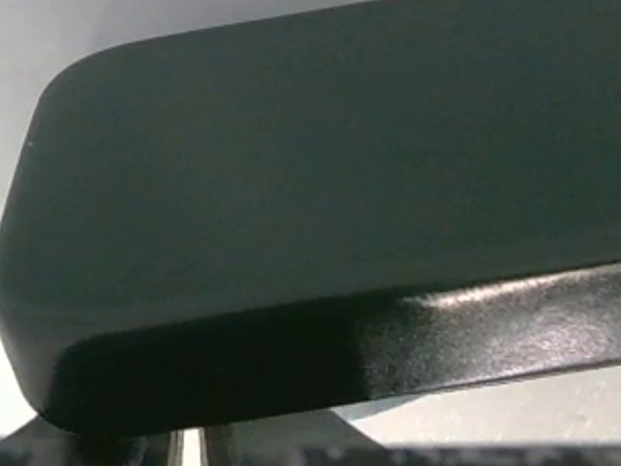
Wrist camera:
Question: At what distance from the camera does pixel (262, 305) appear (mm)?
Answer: 75 millimetres, roughly.

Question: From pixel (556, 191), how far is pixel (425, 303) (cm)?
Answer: Looks like 1.9 centimetres.

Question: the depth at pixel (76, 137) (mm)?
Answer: It's 104 millimetres away.

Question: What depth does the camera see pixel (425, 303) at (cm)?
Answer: 7.6 centimetres, roughly.

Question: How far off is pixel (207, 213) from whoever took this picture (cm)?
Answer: Around 8.7 centimetres.

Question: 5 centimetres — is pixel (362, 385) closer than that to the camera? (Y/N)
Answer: N

